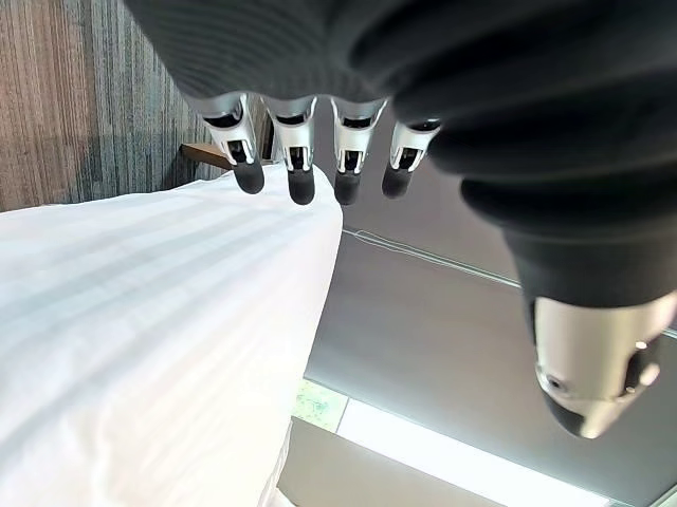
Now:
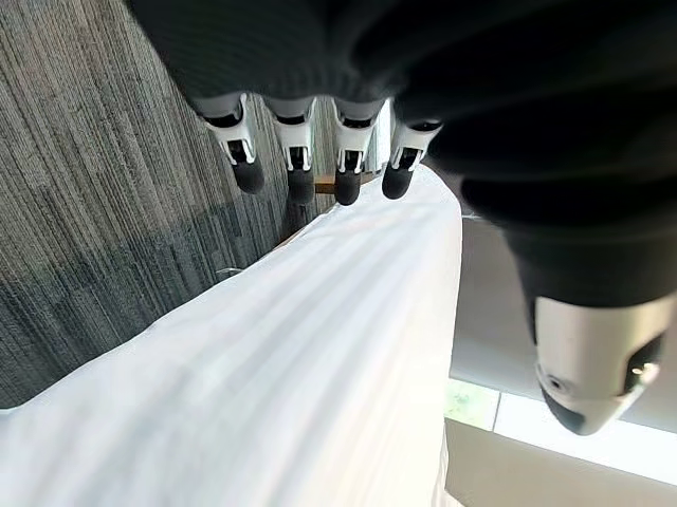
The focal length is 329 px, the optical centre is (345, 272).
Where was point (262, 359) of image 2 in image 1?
[57, 298]
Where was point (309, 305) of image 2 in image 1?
[144, 257]
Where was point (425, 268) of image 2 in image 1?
[291, 256]
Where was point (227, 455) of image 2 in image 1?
out of view
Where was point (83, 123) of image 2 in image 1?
out of view
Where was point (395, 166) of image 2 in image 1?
on the gripper
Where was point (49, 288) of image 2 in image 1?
out of view
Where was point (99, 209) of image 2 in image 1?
out of view
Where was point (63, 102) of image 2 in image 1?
out of view
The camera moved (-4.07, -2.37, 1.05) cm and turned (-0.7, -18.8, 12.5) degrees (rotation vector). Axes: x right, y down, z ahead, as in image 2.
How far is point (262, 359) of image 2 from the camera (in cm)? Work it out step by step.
In image 1: (57, 298)
Lens distortion: small
Corrected for the turn = (57, 298) rotated by (0.7, 18.8, -12.5) degrees = (218, 330)
Shift in x = 218 − 262 = -44 px
Pixels from centre = 218 − 345 = -127 px
Depth = (focal length × move right − pixels from centre × move ahead) / shift = (329 × (-4.07) − (-127) × 1.05) / (-44) = (-1339.03 − (-133.35)) / (-44) = -1205.68 / (-44) = 27.4 cm
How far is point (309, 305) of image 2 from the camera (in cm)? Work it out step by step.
In image 1: (144, 257)
Lens distortion: small
Corrected for the turn = (144, 257) rotated by (0.7, 18.8, -12.5) degrees = (272, 283)
Shift in x = 272 − 309 = -37 px
Pixels from centre = 272 − 345 = -73 px
Depth = (focal length × move right − pixels from centre × move ahead) / shift = (329 × (-4.07) − (-73) × 1.05) / (-37) = (-1339.03 − (-76.65)) / (-37) = -1262.38 / (-37) = 34.1 cm
